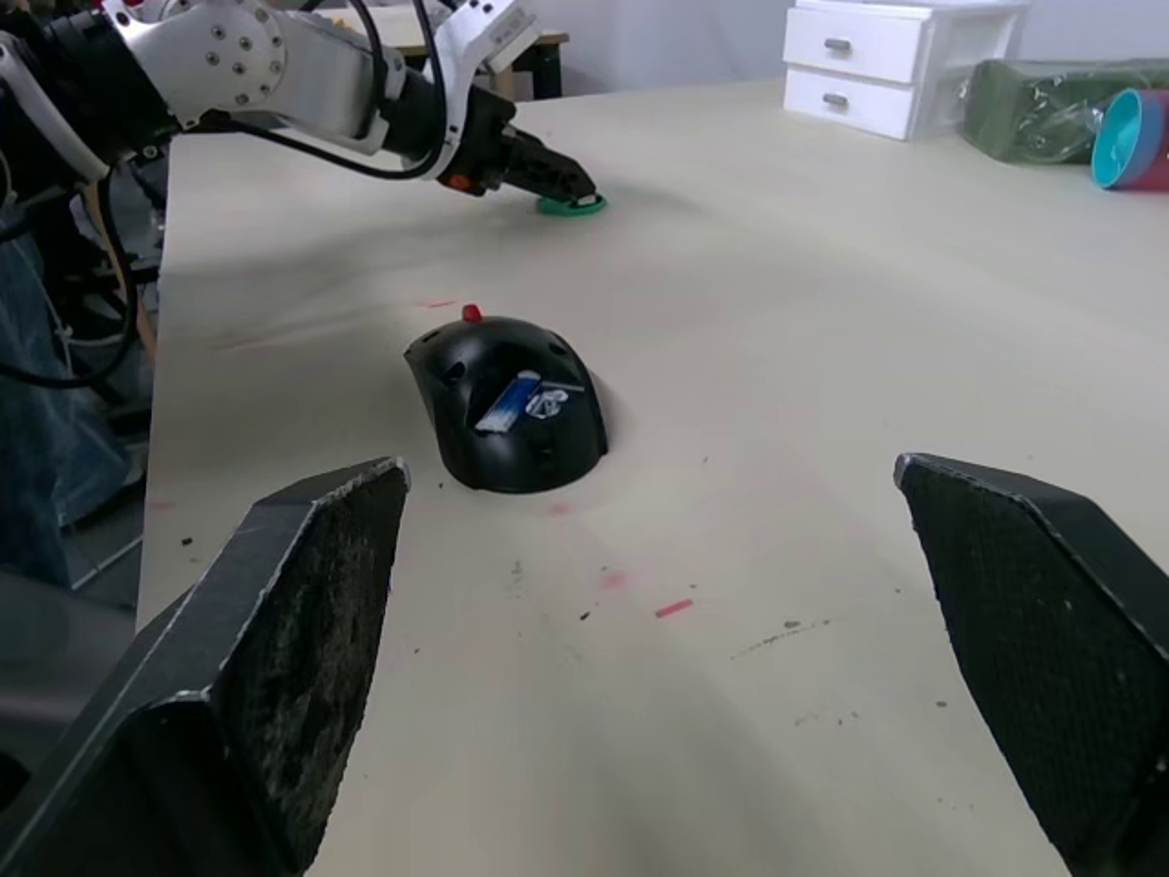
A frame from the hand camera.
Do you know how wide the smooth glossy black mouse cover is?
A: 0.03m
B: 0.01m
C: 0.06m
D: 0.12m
C

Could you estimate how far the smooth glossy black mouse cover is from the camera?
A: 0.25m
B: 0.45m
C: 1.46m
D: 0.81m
A

